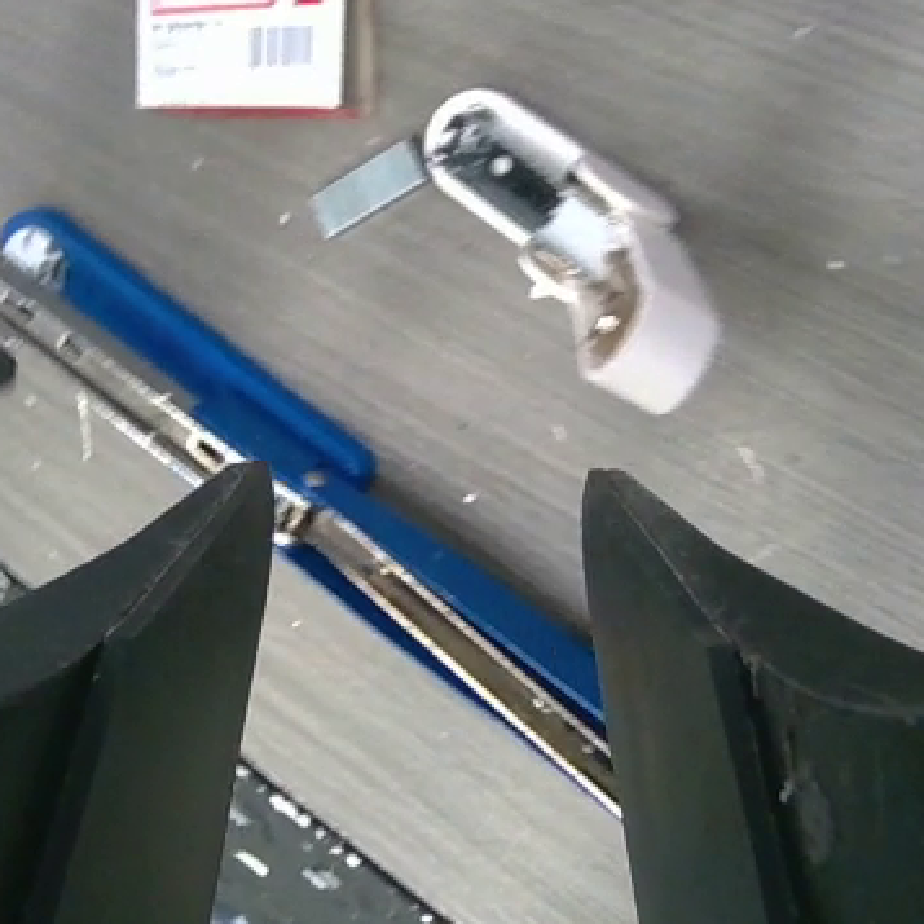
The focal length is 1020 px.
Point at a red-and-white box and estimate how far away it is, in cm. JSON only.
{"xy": [265, 34], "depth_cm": 26.3}
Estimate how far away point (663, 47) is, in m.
0.235
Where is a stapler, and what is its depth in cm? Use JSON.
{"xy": [169, 381], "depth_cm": 29.5}
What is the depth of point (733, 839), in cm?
7.4
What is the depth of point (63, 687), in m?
0.070
